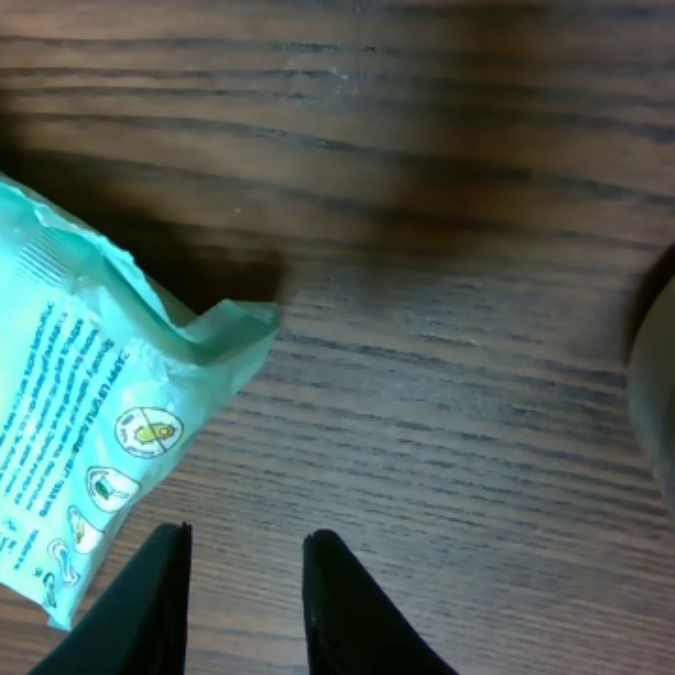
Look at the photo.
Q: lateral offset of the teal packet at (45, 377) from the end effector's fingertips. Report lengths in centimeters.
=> Left by 3.9 cm.
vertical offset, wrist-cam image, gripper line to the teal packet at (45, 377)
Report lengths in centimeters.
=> Up by 1.6 cm.
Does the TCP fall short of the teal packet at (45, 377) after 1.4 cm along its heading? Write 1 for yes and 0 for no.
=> 1
